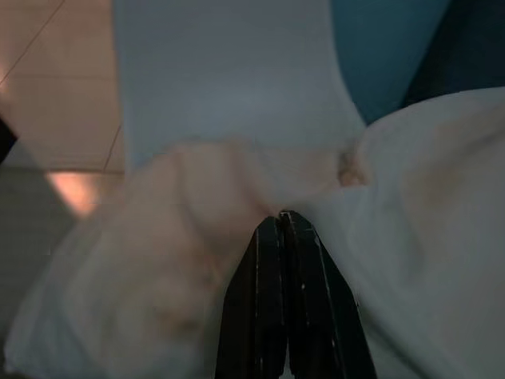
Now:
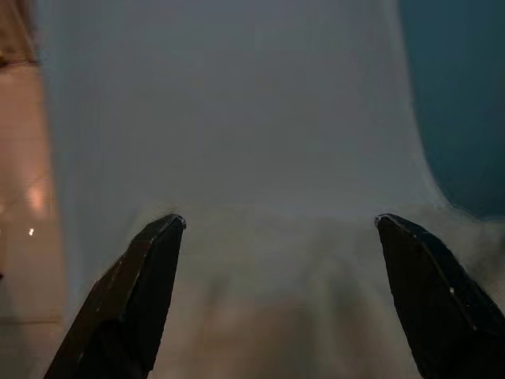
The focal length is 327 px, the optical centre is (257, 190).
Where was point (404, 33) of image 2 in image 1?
out of view
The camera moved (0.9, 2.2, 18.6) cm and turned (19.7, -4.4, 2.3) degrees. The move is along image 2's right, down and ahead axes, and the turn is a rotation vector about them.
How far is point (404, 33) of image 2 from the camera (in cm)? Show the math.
Same point in image 1: out of view, so can't triangulate
Depth ≈ 33.7 cm
